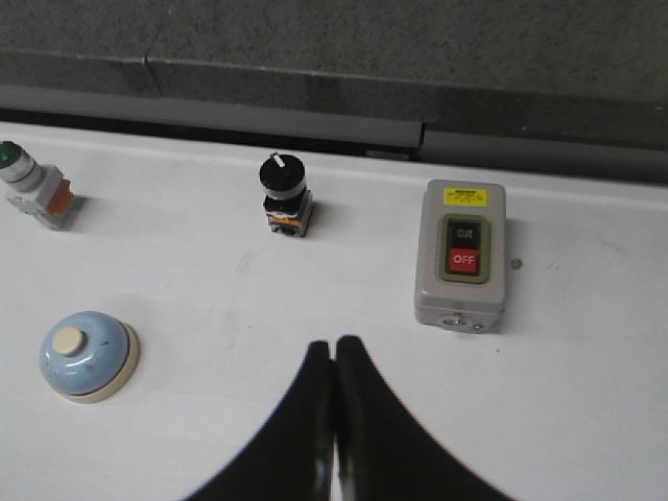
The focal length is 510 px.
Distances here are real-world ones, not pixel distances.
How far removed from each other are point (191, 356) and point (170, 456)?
6.9 centimetres

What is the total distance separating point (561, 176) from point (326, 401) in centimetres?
42.2

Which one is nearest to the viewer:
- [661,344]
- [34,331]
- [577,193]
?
[661,344]

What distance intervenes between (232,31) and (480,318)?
299mm

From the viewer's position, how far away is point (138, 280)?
41.9 centimetres

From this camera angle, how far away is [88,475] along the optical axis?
1.125 feet

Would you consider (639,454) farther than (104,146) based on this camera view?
No

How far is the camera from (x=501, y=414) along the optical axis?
0.348 meters

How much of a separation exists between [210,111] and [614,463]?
412mm

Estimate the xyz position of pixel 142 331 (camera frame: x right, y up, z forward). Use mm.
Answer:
(-144, -71, 395)

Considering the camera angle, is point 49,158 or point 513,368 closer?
point 513,368

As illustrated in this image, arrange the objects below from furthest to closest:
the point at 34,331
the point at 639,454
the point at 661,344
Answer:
the point at 34,331
the point at 661,344
the point at 639,454

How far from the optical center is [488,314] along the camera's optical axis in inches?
13.78

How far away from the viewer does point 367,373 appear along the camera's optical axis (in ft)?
0.310

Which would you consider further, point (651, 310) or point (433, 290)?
point (651, 310)

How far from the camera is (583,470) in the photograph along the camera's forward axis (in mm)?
327

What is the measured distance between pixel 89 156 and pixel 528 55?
0.395 metres

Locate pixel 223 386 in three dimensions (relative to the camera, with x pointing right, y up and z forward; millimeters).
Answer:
(-77, -106, 369)

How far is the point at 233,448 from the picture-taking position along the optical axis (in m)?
0.347

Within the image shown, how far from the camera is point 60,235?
445 mm

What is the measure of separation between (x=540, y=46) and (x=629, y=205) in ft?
0.498

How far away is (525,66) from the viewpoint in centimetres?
38.4

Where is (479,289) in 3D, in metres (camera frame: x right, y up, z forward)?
(0.099, -0.034, 0.342)
